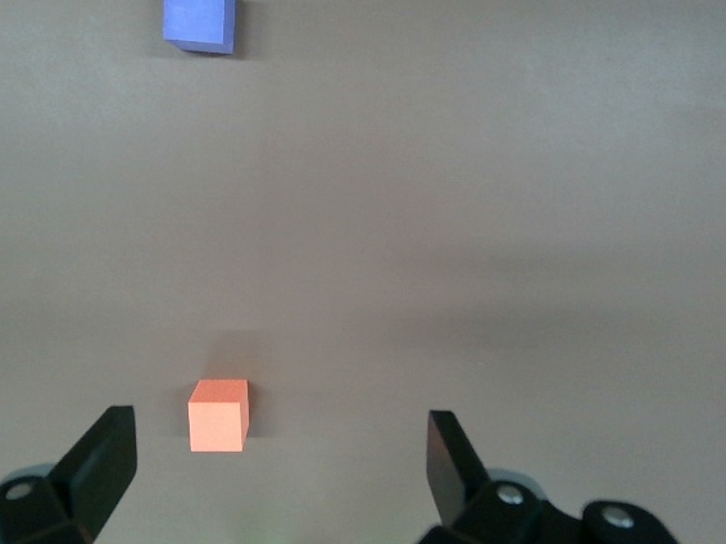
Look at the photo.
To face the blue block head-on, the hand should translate 101 millimeters left and 249 millimeters up.
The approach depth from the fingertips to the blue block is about 351 millimeters.
